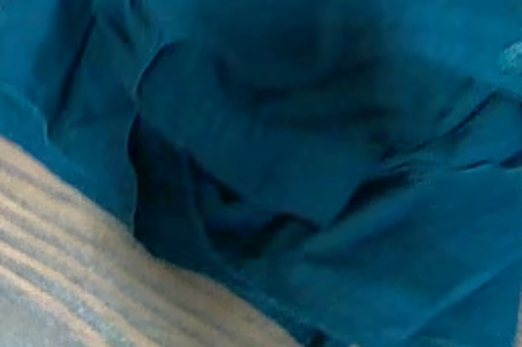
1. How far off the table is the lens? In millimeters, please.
326 mm
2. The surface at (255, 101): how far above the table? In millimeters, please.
36 mm
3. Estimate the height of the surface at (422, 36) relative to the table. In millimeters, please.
78 mm
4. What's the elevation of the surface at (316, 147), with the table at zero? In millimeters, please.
37 mm
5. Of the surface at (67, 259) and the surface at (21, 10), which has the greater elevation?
The surface at (21, 10)
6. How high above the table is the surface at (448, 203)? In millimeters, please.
27 mm
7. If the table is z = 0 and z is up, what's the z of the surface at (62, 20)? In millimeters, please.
33 mm
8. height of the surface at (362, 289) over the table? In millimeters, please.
27 mm
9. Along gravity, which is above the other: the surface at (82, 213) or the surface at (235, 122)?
The surface at (235, 122)
